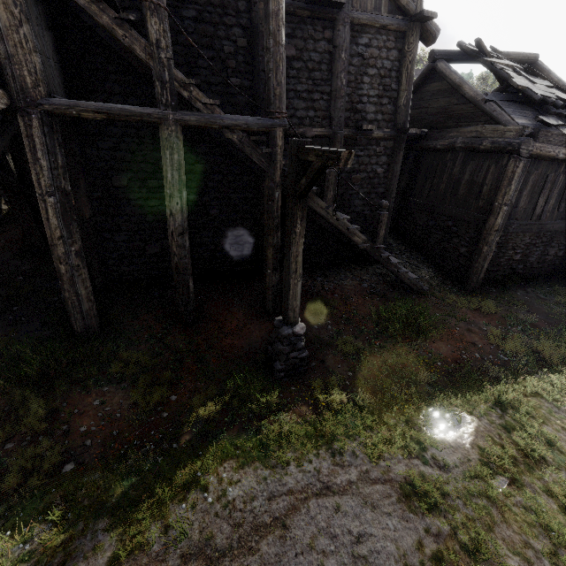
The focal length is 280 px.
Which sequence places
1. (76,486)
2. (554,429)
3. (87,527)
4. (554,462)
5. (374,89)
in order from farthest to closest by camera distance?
(374,89), (554,429), (554,462), (76,486), (87,527)

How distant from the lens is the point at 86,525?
3670 millimetres

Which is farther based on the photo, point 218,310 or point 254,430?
point 218,310

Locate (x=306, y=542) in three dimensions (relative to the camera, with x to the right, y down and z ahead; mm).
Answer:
(304, 3366, 3670)

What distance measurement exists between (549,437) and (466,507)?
2.59 meters

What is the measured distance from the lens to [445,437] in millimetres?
5168

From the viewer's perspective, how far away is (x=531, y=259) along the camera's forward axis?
11281 mm

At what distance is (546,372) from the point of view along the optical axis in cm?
698

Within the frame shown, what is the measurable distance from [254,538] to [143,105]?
9.28 meters

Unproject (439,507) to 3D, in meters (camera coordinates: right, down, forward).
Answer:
(2.31, 3.30, 4.17)

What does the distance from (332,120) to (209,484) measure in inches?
380

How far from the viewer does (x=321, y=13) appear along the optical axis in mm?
7621

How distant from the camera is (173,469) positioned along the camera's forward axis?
4434 mm

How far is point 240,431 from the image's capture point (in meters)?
5.14

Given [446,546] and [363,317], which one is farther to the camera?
[363,317]

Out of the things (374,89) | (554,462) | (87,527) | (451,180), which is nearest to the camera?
(87,527)

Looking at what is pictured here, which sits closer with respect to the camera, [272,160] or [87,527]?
[87,527]

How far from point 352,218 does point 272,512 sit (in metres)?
9.24

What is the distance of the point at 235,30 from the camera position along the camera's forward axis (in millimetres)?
7289

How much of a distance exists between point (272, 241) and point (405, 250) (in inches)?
311

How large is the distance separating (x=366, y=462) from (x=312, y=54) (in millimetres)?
10067

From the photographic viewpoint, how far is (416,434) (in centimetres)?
516

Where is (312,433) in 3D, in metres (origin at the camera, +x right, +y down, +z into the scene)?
(0.54, 2.73, 5.12)
